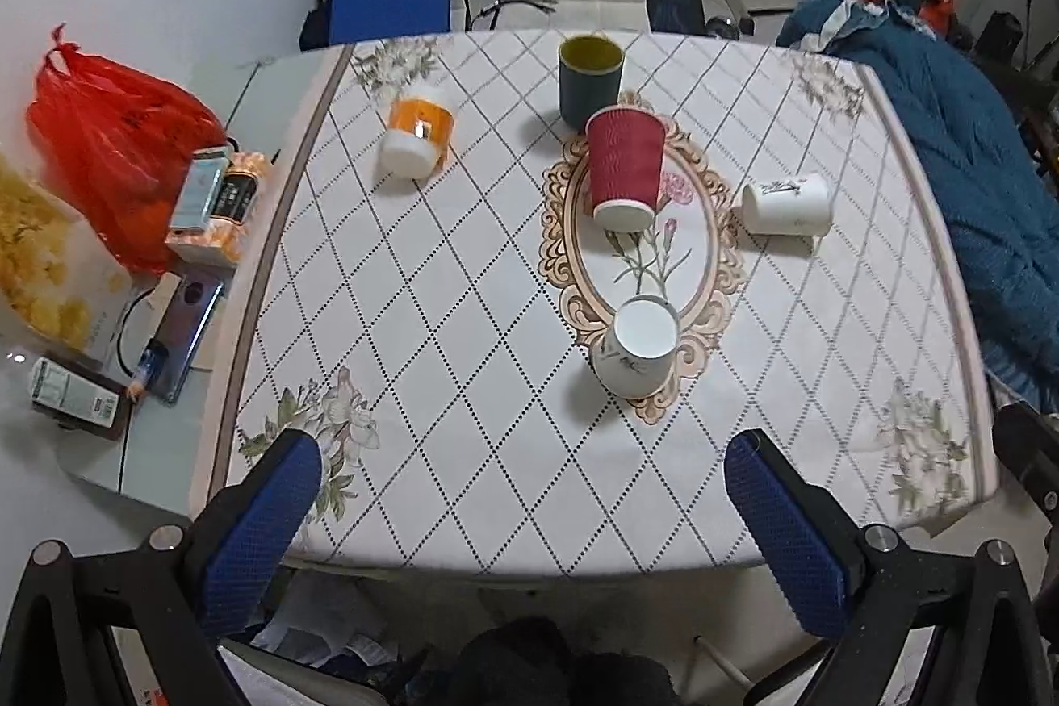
I'd like to know the width of the red ribbed paper cup located at x=626, y=138. Use metres.
Answer:
Roughly 0.070 m.
Measure the white cup located at x=635, y=353 to the red ribbed paper cup located at x=626, y=138, straight line. Use metres.
Answer:
Roughly 0.224 m.
How much distance separates the camera from the red ribbed paper cup located at x=626, y=138? Use metres.
Answer:
Roughly 0.462 m.
